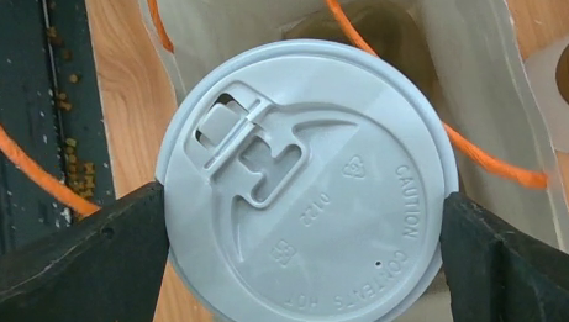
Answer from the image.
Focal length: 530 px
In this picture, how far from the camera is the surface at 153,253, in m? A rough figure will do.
Approximately 0.14 m.
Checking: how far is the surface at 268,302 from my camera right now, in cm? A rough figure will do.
That's 14 cm.
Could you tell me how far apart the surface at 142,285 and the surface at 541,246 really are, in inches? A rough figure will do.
About 4 in.
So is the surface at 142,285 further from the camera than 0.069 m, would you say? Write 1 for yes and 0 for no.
1
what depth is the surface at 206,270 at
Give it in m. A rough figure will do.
About 0.14 m.
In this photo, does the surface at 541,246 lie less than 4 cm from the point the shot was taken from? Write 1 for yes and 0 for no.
0
